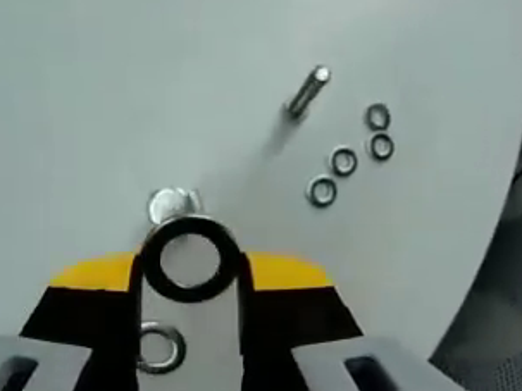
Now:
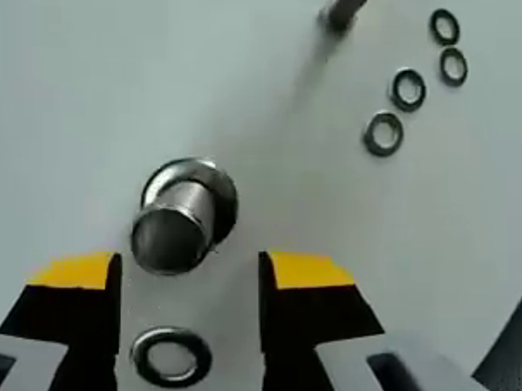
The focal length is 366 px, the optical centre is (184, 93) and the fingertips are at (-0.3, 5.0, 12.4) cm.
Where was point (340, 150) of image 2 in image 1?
[288, 200]
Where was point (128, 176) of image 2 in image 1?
[125, 202]
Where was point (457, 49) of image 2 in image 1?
[386, 134]
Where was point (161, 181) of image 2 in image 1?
[158, 206]
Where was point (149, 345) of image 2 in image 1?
[141, 337]
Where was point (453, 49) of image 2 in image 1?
[383, 134]
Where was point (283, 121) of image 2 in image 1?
[248, 176]
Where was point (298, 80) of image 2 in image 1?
[263, 150]
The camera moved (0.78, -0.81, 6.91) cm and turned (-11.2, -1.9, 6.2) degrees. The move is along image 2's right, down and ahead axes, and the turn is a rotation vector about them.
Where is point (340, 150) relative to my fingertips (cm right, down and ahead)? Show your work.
Same point in image 1: (288, 200)
Lens distortion: large, but it has little effect on this depth
Corrected for the turn = (288, 200) rotated by (11.2, 1.9, -6.2) degrees = (304, 114)
Disparity in x = 304 - 340 = -36 px
Pixels from centre = 304 - 184 = 120 px
Depth = (focal length × move right - pixels from centre × move ahead) / disparity = (366 × 0.78 - 120 × 6.91) / (-36) = (285.48 - 829.2) / (-36) = -543.72 / (-36) = 15.1 cm
Right of the camera ≈ 6.9 cm
Down from the camera ≈ 2.5 cm
Offset = (right, down, depth) - fingertips = (6.9, 2.5, 15.1) - (-0.3, 5.0, 12.4) = (7.2, -2.5, 2.7) cm
Would closing now pinch that exact spot? no
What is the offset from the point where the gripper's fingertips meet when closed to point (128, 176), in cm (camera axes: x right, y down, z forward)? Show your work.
Same point in image 1: (125, 202)
Lens distortion: too large to triangulate
Estimated depth ≈ 15.0 cm
Right of the camera = (x - centre x) × depth / focal length = (128 - 184) × 15.0 / 366 = -2.3 cm
Down from the camera = (y - centre y) × depth / focal length = (176 - 93) × 15.0 / 366 = 3.4 cm
Offset = (right, down, depth) - fingertips = (-2.3, 3.4, 15.0) - (-0.3, 5.0, 12.4) = (-2.0, -1.6, 2.6) cm
Would closing now pinch that exact spot? no
